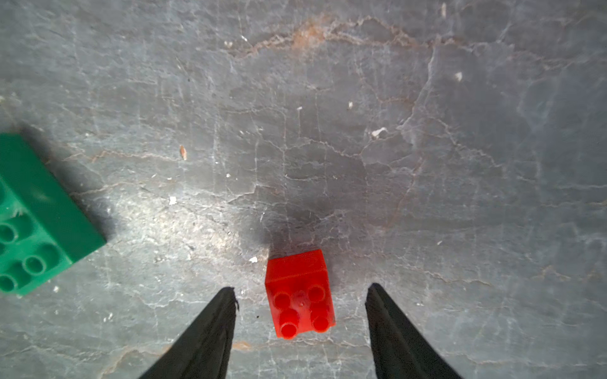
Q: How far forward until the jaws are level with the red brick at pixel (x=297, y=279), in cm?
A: 0.9 centimeters
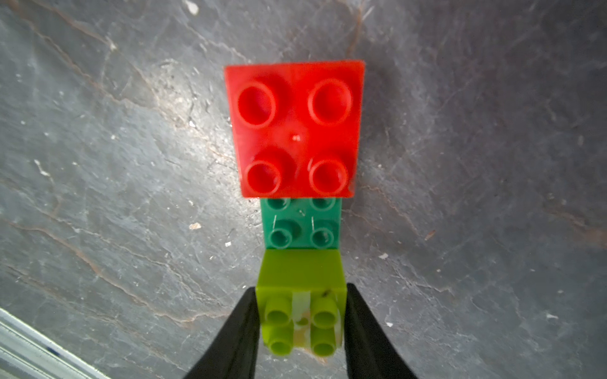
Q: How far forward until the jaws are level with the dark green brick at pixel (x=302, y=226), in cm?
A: 0.7 centimeters
